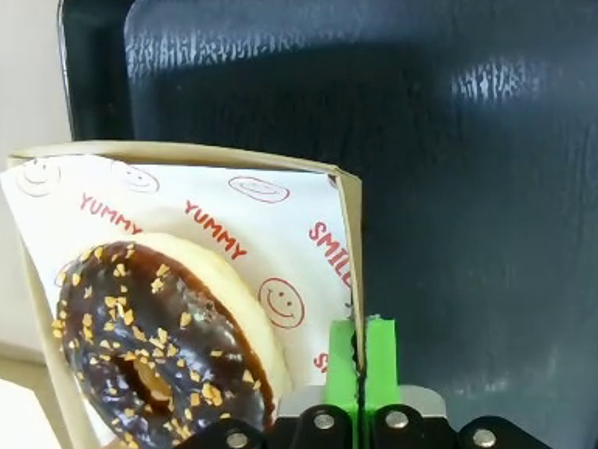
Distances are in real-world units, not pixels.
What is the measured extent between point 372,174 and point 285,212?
0.104 meters

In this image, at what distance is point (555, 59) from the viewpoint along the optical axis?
0.678ft

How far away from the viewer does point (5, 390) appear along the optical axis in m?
0.333

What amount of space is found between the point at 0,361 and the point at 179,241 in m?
0.274

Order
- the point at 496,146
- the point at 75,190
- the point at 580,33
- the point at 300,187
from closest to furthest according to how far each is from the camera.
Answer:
the point at 300,187 < the point at 75,190 < the point at 580,33 < the point at 496,146

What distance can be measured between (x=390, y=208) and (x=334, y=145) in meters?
0.038

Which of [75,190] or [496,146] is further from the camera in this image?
[496,146]

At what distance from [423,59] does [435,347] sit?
0.476ft

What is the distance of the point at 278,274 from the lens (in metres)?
0.153

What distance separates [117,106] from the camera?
0.244 metres

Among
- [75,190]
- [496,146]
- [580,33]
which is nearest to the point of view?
[75,190]

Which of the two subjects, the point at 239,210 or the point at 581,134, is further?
the point at 581,134

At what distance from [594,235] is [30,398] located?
344 millimetres

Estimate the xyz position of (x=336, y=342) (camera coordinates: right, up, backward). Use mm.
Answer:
(9, -28, -133)

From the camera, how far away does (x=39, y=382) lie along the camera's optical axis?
331mm

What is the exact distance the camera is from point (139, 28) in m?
0.231

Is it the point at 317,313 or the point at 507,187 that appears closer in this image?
the point at 317,313

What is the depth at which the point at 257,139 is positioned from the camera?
0.801ft

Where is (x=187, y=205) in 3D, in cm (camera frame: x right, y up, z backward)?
(-3.1, 0.5, -15.4)

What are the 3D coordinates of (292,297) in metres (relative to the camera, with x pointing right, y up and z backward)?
(-0.002, -0.020, -0.154)

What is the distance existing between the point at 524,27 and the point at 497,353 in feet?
0.538

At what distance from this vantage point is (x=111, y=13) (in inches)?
8.80

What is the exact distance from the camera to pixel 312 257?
149 mm
